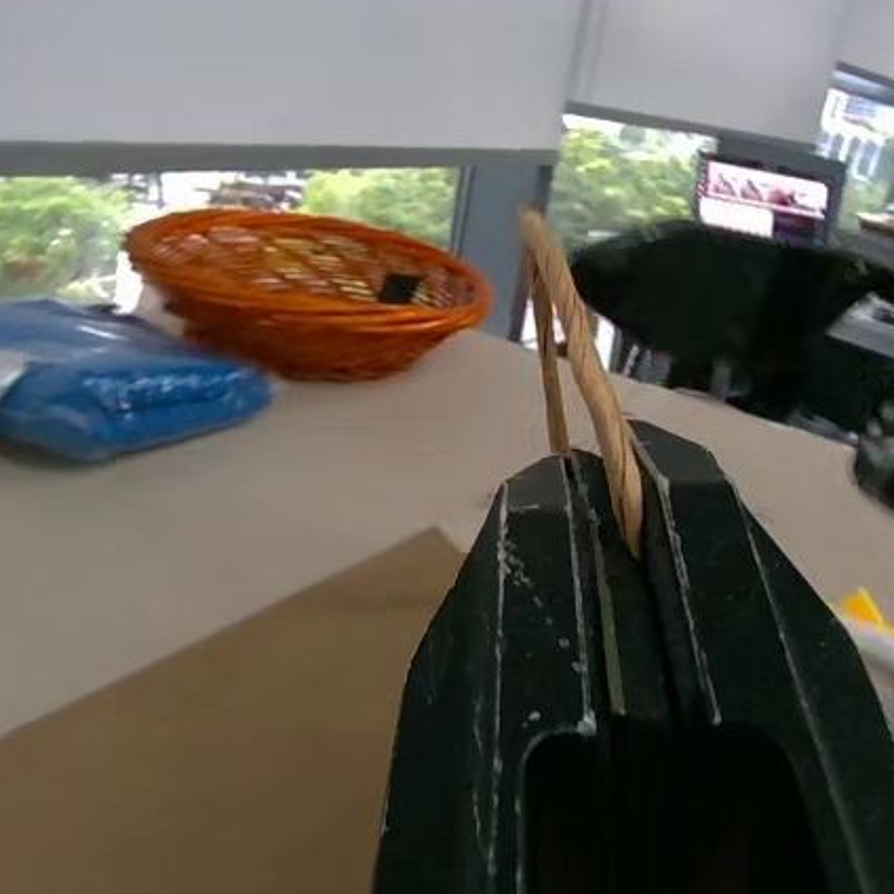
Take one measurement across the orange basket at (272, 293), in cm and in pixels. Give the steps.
True size ≈ 23.1 cm
Edge pixels: (150, 281), (483, 316)
Size in the image = sqrt((483 - 150)^2 + (316 - 281)^2) = 335 px
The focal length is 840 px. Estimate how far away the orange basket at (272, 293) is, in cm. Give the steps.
Depth = focal length * true size / size in the image = 840 * 23.1 / 335 = 57.9 cm
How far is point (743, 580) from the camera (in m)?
0.066
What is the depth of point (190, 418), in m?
0.479
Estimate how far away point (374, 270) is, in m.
0.744
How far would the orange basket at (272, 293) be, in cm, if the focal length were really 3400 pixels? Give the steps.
Depth = focal length * true size / size in the image = 3400 * 23.1 / 335 = 234.4 cm
